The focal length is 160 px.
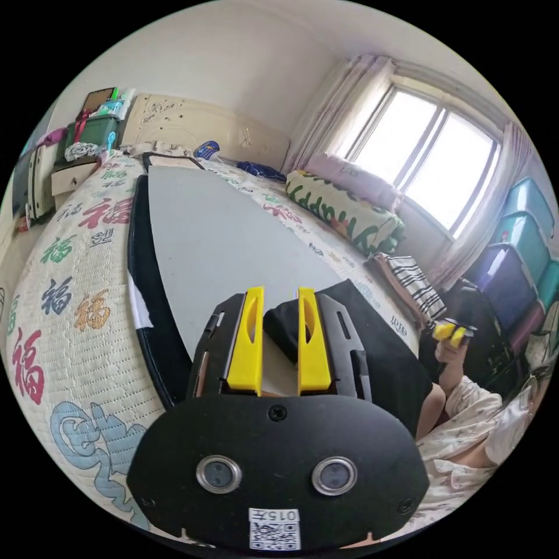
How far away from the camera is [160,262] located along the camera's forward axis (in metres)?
0.446

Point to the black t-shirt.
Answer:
(372, 343)

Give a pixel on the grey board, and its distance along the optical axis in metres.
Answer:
[221,233], 0.724 metres

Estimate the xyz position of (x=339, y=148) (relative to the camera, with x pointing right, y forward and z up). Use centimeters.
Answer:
(116.0, 253.6, 279.8)

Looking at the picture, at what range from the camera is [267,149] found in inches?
126.52

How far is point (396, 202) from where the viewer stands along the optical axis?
1.662m

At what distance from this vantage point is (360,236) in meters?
1.752

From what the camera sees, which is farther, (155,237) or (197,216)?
(197,216)

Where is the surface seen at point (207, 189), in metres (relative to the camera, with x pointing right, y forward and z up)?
(-0.611, 1.114, 0.779)

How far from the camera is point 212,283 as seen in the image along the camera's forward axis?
0.495 m

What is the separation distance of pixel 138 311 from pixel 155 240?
0.319 metres

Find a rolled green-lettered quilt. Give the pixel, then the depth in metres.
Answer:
(349, 215), 1.777 metres

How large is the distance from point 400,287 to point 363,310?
833 millimetres

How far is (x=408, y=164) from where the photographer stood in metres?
2.044

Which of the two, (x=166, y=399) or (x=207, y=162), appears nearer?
(x=166, y=399)

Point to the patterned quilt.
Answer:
(64,303)

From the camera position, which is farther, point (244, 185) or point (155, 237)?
point (244, 185)

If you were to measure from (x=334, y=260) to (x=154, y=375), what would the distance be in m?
1.200

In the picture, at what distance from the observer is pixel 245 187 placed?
1721 millimetres

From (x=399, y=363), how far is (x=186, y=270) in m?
0.883

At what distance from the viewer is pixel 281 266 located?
0.742 meters
